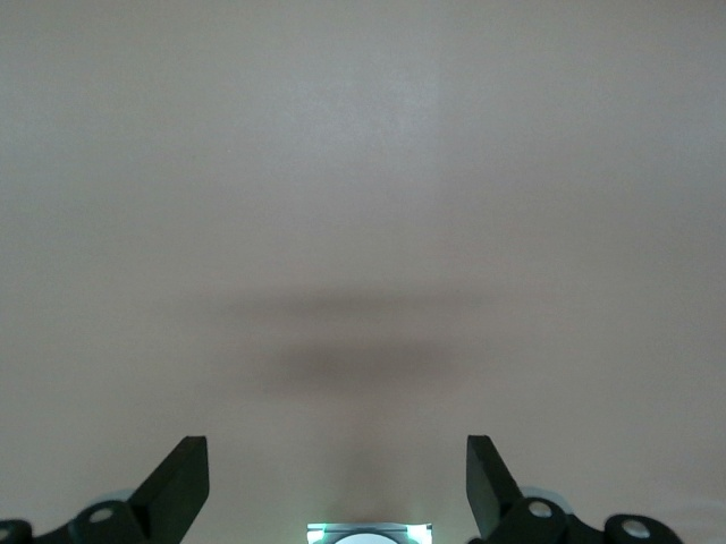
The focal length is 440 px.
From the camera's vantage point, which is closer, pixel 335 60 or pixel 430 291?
pixel 335 60

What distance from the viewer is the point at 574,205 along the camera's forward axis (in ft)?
1.933

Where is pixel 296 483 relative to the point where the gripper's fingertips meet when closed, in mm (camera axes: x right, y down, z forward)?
(-97, 255, 507)

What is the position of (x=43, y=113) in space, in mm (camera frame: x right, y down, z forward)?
(-414, -210, 559)

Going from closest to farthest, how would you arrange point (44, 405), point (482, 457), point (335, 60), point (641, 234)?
1. point (482, 457)
2. point (335, 60)
3. point (641, 234)
4. point (44, 405)

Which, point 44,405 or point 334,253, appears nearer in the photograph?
point 334,253

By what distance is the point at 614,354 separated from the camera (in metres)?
0.633

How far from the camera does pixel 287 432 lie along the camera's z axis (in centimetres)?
65.4

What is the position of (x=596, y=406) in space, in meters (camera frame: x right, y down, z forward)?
(0.341, 0.192, 0.649)

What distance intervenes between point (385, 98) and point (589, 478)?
2.094ft

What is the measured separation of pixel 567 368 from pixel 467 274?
207 millimetres

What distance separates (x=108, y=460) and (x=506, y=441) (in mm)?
603

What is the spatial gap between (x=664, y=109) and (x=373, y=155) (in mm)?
381

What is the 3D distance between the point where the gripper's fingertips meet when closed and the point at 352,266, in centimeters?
44.6

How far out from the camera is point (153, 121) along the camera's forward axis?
563 millimetres

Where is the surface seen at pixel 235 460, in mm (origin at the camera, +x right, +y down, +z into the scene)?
(-199, 279, 663)

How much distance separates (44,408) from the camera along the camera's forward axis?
2.107 ft

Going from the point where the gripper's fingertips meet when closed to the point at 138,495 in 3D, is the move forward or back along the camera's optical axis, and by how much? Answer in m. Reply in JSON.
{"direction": "back", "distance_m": 0.050}

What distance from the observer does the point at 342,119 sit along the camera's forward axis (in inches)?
22.22

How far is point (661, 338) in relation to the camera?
628 millimetres

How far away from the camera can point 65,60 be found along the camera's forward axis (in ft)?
1.794

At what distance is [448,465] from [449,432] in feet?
0.182

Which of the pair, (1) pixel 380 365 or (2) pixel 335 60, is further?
(1) pixel 380 365

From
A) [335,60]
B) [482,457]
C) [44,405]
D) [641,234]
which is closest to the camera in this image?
[482,457]

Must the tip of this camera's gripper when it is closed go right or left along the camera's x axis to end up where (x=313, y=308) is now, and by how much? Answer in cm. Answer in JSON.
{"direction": "left", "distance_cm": 6.4}

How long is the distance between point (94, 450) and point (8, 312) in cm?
23.6

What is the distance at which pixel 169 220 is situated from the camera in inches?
23.17
